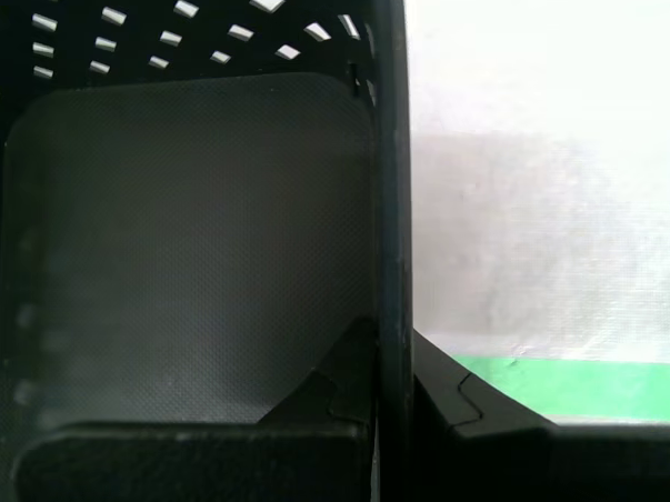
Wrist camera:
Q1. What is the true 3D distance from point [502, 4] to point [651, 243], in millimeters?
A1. That's roughly 112 millimeters.

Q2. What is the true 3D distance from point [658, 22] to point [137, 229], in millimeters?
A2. That's roughly 222 millimeters.

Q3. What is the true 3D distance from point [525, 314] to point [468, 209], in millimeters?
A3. That's roughly 44 millimeters.

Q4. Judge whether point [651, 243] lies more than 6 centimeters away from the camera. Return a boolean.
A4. True

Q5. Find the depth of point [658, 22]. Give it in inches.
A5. Looks like 6.7 inches.

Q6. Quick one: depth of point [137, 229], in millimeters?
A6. It's about 168 millimeters away.

